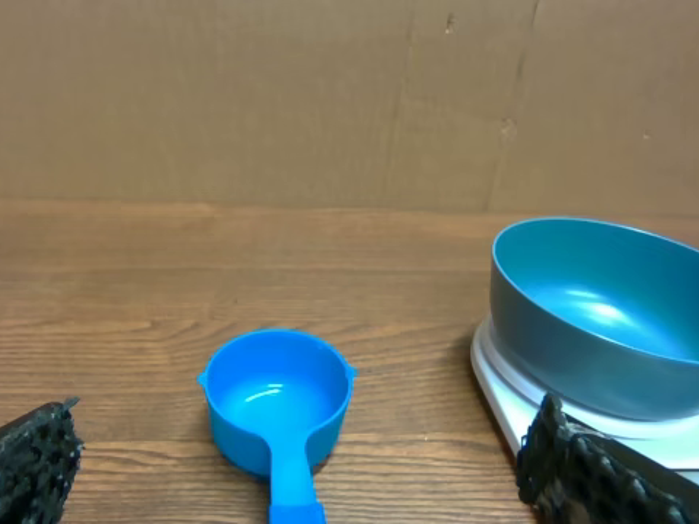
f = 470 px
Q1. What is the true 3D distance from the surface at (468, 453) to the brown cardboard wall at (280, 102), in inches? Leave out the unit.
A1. 16.8

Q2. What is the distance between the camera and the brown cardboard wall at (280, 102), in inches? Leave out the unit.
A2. 21.8

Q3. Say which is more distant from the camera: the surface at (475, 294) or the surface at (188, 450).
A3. surface at (475, 294)

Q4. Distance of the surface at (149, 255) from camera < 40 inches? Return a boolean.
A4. true

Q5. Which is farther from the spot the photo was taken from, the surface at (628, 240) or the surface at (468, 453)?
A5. surface at (628, 240)

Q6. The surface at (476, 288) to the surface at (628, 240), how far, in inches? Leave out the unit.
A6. 5.6

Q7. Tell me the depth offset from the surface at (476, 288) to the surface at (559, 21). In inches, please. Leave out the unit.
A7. 3.3

